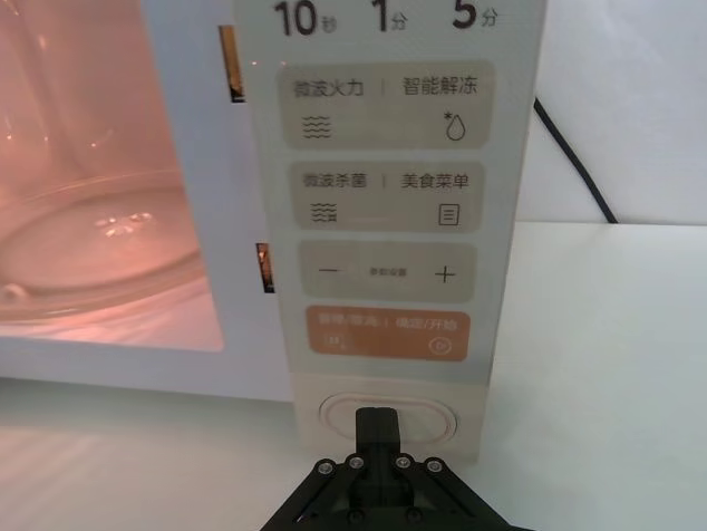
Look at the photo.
Query: Say how far the spot at (201, 195) is from the button at pixel (426, 422). A rough figure will do. If something is missing from the image, reply "null".
Result: About 0.12 metres, straight-line.
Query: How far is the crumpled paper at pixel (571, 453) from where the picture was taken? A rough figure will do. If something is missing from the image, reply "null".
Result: null
Query: What depth would a depth sensor at the camera report for the spot at (410, 336)? A rough figure will do.
Result: Looks like 0.16 metres.
